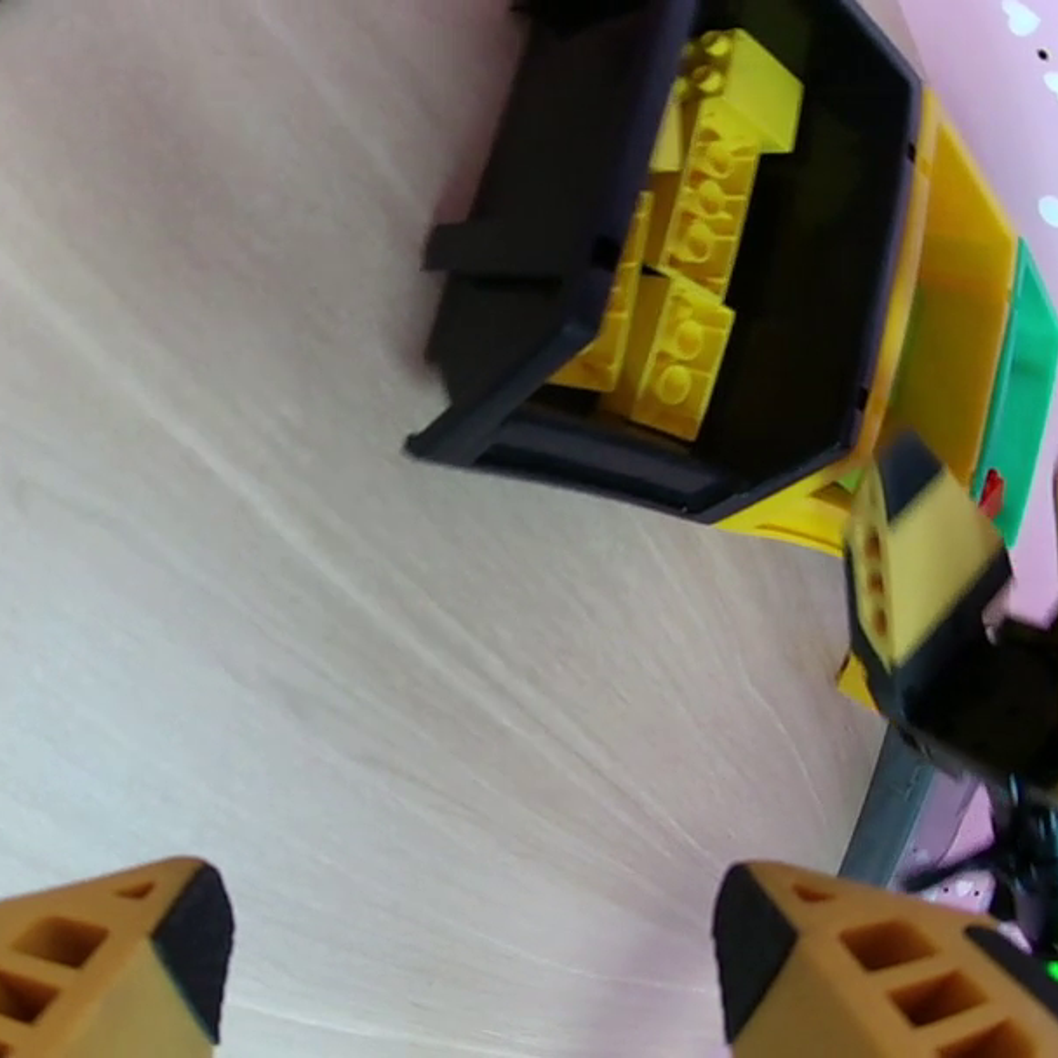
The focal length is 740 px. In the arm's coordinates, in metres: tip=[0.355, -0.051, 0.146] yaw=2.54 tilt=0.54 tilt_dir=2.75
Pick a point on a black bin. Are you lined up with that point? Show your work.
Black bin: at (524, 244)
Going straight down, the gripper lands at: (226, 560)
Gap right in the picture: about 0.060 m
Gap up in the picture: about 0.084 m
Picture right, in the arm's axes = (cos(yaw), sin(yaw)) = (cos(2.54), sin(2.54)) = (-0.824, 0.566)
Picture up, in the arm's axes = (-sin(yaw), cos(yaw)) = (-0.566, -0.824)
Move = gap right * picture right + gap up * picture up = 0.060 * (-0.824, 0.566) + 0.084 * (-0.566, -0.824) = (-0.097, -0.035) m
New position = tip + move = (0.355, -0.051) + (-0.097, -0.035) = (0.258, -0.086) m
Length of the move = sqrt((-0.097)^2 + (-0.035)^2) = 0.103 m
Lined up (within 0.02 m)? 0.103 >= 0.02, so no
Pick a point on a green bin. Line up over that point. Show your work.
Green bin: at (1031, 350)
Going straight down, the gripper lands at: (226, 560)
Gap right in the picture: about 0.424 m
Gap up in the picture: about 0.069 m
Picture right, in the arm's axes = (cos(yaw), sin(yaw)) = (cos(2.54), sin(2.54)) = (-0.824, 0.566)
Picture up, in the arm's axes = (-sin(yaw), cos(yaw)) = (-0.566, -0.824)
Move = gap right * picture right + gap up * picture up = 0.424 * (-0.824, 0.566) + 0.069 * (-0.566, -0.824) = (-0.388, 0.183) m
New position = tip + move = (0.355, -0.051) + (-0.388, 0.183) = (-0.033, 0.132) m
Length of the move = sqrt((-0.388)^2 + 0.183^2) = 0.429 m
Lined up to begin with (within 0.02 m)? 0.429 >= 0.02, so no
